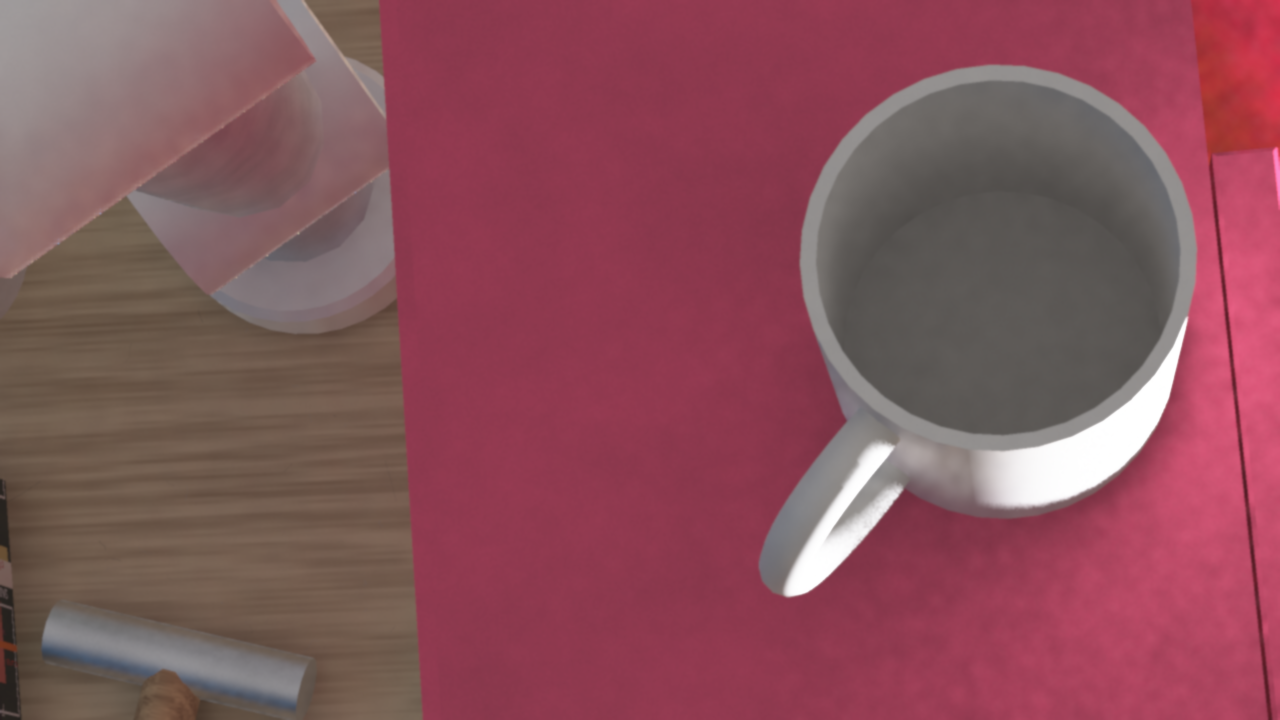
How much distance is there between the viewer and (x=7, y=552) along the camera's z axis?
4.594 ft

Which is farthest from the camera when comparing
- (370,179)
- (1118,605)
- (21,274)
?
(21,274)

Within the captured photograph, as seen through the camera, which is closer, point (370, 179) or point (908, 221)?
point (908, 221)

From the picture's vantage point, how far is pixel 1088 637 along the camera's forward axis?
27.75 inches

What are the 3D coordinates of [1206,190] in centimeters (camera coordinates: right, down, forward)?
(12.2, -3.6, 71.8)

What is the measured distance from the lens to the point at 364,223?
4.514 ft

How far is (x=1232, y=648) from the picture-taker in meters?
0.701

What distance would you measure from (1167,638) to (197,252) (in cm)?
63.7

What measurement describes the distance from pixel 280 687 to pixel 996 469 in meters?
0.755

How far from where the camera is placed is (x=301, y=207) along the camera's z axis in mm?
1278

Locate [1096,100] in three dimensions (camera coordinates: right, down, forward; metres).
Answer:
(0.086, -0.049, 0.625)

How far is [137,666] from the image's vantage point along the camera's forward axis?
136.5cm

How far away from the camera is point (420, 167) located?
2.427 feet

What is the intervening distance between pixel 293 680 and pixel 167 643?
55 mm

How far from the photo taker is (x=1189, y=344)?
713 mm

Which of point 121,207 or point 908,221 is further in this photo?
point 121,207

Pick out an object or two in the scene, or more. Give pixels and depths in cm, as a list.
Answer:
- hammer (178,664): 136.1 cm

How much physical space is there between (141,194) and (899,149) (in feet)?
2.108
